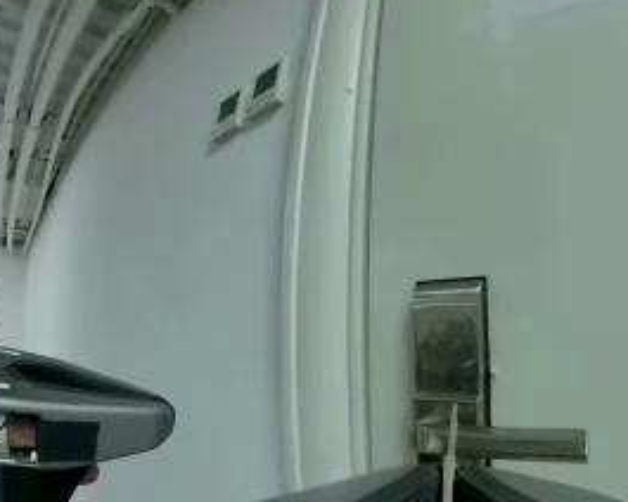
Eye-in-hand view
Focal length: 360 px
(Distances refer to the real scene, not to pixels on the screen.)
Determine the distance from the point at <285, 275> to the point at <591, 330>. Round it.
about 31 centimetres
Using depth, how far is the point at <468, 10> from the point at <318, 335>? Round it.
about 38 centimetres
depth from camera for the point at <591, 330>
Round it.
about 19 centimetres
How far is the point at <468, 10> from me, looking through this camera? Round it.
about 33 centimetres
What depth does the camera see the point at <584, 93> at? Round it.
about 23 centimetres
